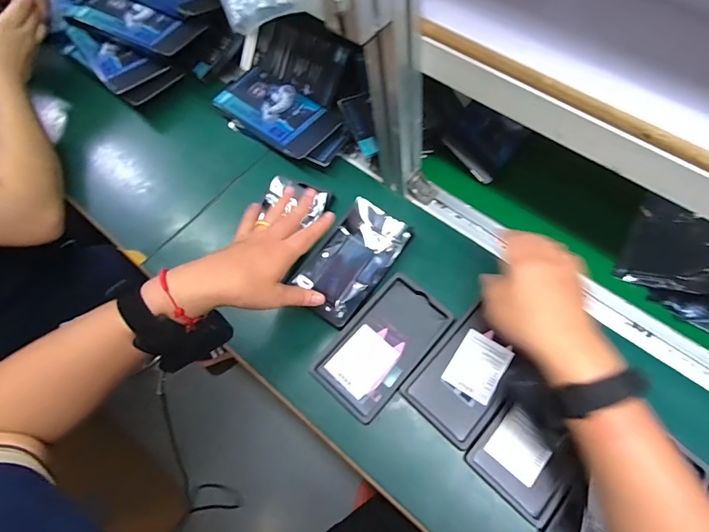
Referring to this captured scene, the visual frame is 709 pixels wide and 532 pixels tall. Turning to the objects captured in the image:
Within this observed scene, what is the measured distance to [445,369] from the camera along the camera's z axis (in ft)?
1.470

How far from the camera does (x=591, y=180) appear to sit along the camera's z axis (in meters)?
0.527

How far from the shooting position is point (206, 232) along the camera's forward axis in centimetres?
57.0

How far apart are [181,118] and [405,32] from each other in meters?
0.447

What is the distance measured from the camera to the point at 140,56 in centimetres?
65.5

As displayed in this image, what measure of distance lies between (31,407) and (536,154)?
1.973ft

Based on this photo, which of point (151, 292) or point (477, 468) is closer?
point (151, 292)

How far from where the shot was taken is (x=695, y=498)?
0.259 metres

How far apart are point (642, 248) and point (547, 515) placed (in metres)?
0.330

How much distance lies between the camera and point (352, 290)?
502mm

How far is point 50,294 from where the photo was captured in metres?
0.766

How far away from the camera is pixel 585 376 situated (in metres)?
0.296

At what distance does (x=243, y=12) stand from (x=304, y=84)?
10.53 inches

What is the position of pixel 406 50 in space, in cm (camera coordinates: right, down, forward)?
(5.0, -19.9, 36.7)

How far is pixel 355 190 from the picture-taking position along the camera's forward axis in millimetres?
579

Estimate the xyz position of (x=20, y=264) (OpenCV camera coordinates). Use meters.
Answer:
(-0.524, -0.002, 0.691)

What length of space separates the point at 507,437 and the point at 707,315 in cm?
26.9

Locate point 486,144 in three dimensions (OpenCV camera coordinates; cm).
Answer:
(18.6, -16.9, 54.2)

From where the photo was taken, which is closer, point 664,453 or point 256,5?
point 664,453

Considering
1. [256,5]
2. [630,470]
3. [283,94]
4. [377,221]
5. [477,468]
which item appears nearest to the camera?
[630,470]

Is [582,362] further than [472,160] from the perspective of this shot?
No

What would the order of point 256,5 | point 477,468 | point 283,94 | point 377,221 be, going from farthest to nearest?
1. point 283,94
2. point 377,221
3. point 477,468
4. point 256,5

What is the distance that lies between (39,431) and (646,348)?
595mm
